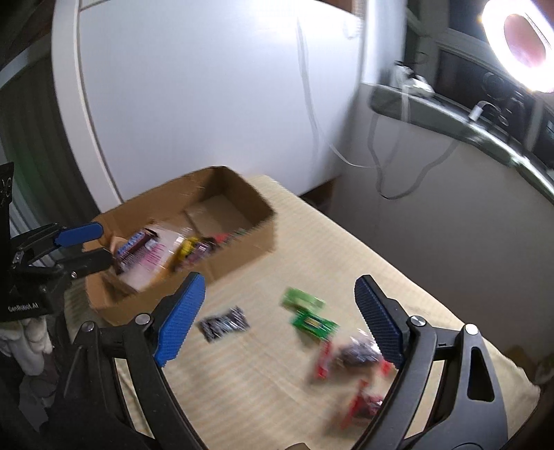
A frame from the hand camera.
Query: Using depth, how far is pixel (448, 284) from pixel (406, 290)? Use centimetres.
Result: 43.6 centimetres
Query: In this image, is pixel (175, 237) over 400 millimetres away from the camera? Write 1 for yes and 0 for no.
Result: 0
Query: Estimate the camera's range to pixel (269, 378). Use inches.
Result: Close to 6.7 inches.
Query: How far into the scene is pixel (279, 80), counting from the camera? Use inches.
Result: 13.6 inches.
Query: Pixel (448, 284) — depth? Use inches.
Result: Roughly 18.7 inches from the viewpoint.
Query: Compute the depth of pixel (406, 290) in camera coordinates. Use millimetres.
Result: It's 239 millimetres away.
